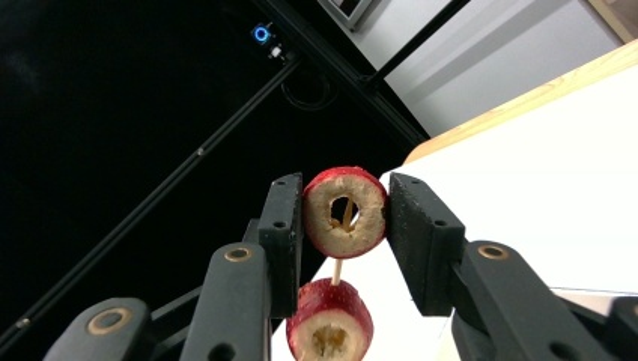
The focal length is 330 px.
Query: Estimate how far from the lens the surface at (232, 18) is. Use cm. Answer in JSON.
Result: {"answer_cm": 148.5}
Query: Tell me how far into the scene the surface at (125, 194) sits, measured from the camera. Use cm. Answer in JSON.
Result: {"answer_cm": 120.1}
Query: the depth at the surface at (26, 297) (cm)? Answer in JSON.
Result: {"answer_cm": 105.6}
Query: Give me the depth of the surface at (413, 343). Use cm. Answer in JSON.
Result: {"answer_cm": 25.9}
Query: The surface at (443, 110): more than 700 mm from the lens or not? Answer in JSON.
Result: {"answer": true}
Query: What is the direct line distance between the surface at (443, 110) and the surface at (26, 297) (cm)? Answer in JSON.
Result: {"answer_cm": 189.3}
